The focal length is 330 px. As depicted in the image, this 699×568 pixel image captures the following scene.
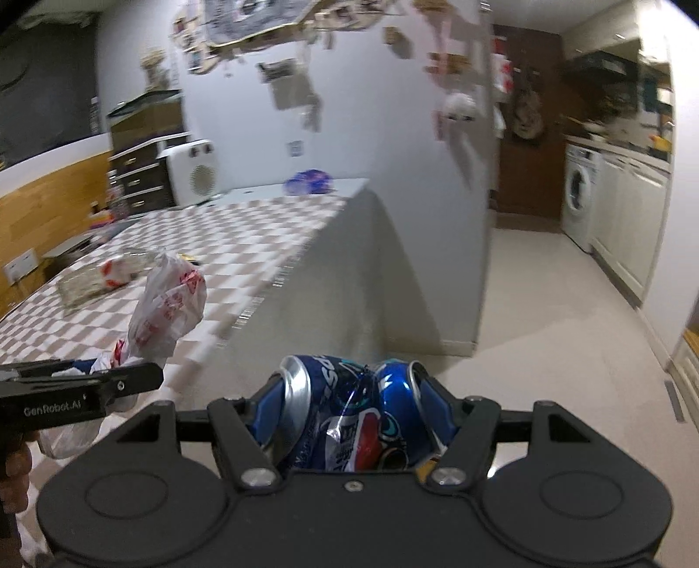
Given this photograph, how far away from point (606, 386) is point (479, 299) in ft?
2.338

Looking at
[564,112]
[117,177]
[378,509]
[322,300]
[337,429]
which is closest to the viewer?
[378,509]

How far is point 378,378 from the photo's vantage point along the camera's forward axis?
13.0 cm

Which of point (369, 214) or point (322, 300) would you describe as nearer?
point (322, 300)

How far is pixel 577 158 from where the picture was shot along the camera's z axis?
6.669 feet

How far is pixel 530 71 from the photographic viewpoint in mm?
2095

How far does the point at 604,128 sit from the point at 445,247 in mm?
2353

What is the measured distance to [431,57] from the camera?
78.4 centimetres

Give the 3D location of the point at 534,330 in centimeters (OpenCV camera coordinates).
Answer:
(89.2, 13.0, 145.6)

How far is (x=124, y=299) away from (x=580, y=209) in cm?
285.1

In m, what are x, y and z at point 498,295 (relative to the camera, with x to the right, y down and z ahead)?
(0.815, -0.052, 1.748)

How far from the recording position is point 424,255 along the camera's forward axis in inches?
46.41

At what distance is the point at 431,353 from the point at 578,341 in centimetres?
76.7

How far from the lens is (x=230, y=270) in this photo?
48.9 cm

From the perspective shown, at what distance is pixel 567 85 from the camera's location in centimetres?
204.1

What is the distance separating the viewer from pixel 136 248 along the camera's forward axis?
662 mm

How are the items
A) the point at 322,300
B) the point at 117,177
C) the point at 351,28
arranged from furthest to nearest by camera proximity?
1. the point at 117,177
2. the point at 351,28
3. the point at 322,300

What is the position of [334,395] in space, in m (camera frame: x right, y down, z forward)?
(-0.008, 0.035, 0.120)

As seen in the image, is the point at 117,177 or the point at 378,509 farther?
the point at 117,177

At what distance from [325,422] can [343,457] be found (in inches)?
0.58

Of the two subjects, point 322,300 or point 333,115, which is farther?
point 333,115

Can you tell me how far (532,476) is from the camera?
0.051 metres

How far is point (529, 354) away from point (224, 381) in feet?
4.471
